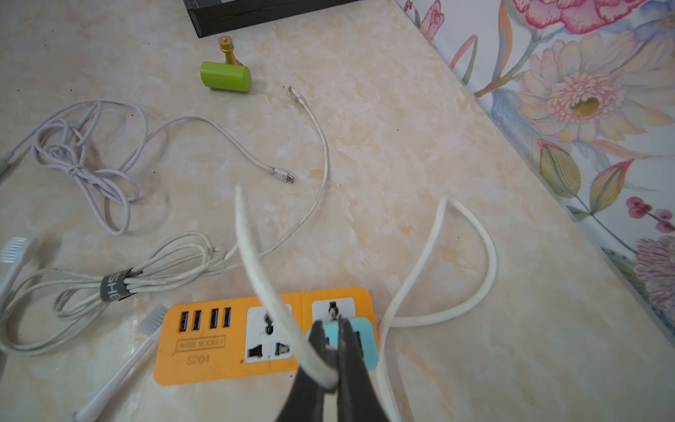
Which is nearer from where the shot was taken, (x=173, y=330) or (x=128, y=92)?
(x=173, y=330)

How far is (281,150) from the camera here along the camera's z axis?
288mm

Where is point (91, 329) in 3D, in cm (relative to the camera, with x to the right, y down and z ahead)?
(-19.8, 9.9, 19.6)

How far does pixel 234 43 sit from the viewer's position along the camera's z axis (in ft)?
1.236

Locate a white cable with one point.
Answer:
(254, 267)

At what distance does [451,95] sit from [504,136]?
0.319 ft

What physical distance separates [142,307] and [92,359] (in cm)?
4.4

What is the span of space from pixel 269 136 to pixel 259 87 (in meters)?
0.088

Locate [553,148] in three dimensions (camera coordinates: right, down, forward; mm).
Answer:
(286, -64, 300)

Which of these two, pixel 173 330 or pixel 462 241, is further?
pixel 462 241

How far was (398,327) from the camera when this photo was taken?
20.8 centimetres

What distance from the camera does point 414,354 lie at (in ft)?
0.657

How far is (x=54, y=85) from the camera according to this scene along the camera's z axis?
0.317 meters

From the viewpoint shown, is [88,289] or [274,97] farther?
[274,97]

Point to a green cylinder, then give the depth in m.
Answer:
(224, 76), 0.305 m

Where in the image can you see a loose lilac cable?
(84, 161)

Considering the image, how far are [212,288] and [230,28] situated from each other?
15.15 inches

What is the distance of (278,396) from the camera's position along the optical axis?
0.600 feet

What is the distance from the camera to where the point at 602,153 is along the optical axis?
0.841 ft

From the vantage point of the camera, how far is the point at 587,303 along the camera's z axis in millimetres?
227
